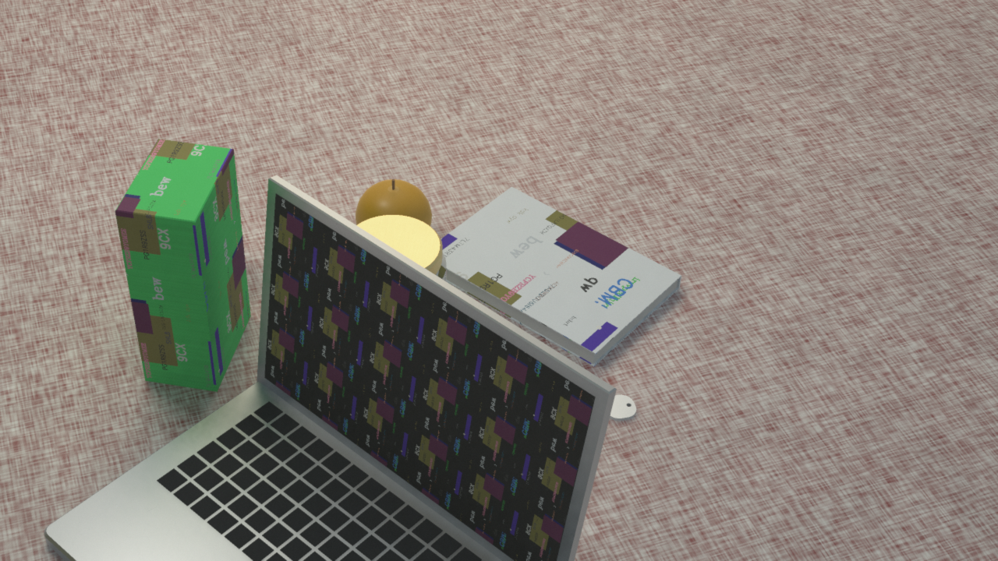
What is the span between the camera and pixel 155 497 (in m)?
1.031

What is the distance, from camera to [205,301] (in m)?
1.063

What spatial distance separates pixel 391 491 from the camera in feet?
3.430

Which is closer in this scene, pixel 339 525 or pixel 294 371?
pixel 339 525

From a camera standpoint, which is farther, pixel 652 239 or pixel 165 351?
pixel 652 239

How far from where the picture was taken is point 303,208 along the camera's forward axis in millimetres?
1003

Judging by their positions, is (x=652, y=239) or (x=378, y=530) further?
(x=652, y=239)

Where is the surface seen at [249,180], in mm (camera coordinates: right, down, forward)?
(-238, -96, 1338)

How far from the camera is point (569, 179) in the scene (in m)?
1.360

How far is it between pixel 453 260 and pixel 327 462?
0.826 ft

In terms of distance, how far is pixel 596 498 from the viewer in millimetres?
1064

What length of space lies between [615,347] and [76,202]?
20.47 inches

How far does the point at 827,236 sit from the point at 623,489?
379mm

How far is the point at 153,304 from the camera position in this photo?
3.525ft

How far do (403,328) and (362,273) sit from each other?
0.160 ft

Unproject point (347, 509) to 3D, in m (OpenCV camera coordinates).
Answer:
(-0.111, 0.168, 1.030)

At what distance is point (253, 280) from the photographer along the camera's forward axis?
4.042 ft
